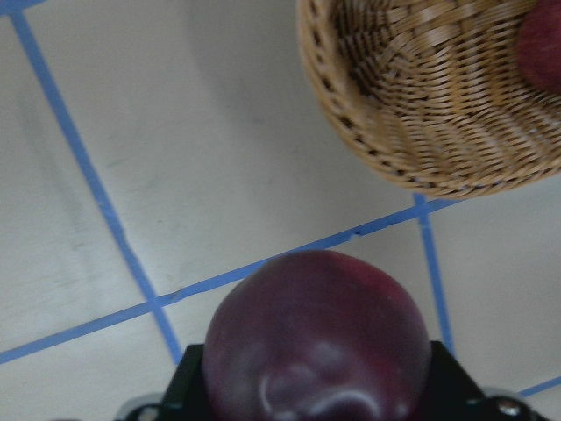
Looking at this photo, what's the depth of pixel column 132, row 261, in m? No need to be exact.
0.32 m
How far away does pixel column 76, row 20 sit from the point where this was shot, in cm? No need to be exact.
27 cm
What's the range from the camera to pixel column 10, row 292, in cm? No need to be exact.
32 cm
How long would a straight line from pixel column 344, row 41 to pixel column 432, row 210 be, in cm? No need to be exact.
15 cm
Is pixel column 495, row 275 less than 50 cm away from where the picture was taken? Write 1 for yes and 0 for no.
1
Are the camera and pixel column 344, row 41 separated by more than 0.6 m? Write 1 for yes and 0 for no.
0
